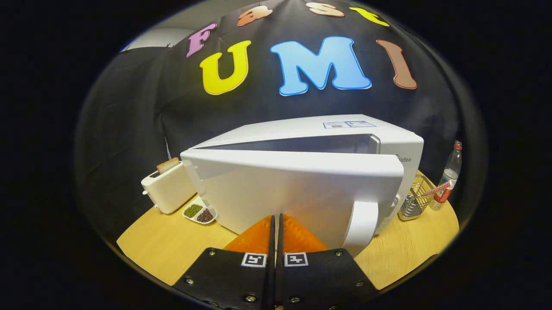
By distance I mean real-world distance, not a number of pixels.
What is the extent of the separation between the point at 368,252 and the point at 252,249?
0.829 ft

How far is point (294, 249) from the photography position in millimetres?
82

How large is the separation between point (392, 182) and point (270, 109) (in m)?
0.54

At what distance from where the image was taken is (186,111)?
0.62m

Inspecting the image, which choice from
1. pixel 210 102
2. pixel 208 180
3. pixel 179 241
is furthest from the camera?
pixel 210 102

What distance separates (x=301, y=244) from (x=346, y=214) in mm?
51

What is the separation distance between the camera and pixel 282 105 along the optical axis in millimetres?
522

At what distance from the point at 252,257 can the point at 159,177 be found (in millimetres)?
496

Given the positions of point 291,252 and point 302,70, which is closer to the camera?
point 291,252

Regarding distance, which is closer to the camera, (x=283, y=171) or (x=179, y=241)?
(x=283, y=171)

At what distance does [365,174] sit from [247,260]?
0.10m

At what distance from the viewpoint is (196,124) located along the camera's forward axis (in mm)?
647

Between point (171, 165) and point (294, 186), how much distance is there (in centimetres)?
52.9

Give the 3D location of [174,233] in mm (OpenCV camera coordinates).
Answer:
(-334, 264, 288)

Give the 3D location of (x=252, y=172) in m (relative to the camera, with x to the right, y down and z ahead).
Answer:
(-0.027, 0.013, 0.134)

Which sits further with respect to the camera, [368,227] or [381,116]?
[381,116]

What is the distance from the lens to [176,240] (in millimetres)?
264

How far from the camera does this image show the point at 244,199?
0.545ft

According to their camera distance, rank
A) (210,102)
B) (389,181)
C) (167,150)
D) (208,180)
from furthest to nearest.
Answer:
(167,150) → (210,102) → (208,180) → (389,181)

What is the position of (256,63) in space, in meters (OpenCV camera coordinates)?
(-0.098, -0.471, 0.454)

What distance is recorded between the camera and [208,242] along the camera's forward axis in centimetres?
27.2

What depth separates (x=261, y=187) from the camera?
137 millimetres

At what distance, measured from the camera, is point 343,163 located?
0.10m
